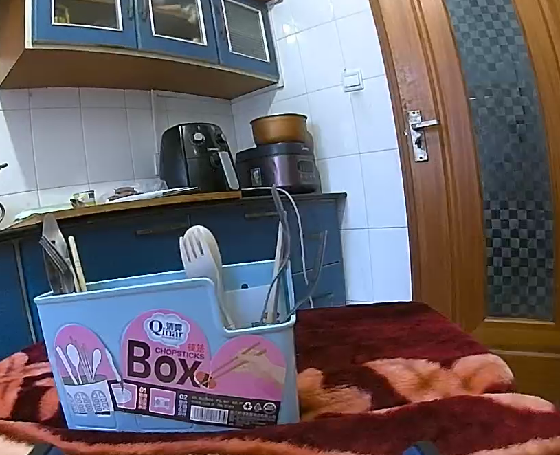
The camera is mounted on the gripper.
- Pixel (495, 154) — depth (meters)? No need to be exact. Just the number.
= 1.3
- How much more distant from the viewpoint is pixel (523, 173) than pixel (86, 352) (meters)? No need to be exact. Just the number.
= 1.0
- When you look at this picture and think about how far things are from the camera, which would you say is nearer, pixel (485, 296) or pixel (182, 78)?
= pixel (485, 296)
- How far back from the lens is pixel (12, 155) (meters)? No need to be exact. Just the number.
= 1.2
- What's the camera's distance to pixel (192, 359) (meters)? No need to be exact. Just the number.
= 0.3
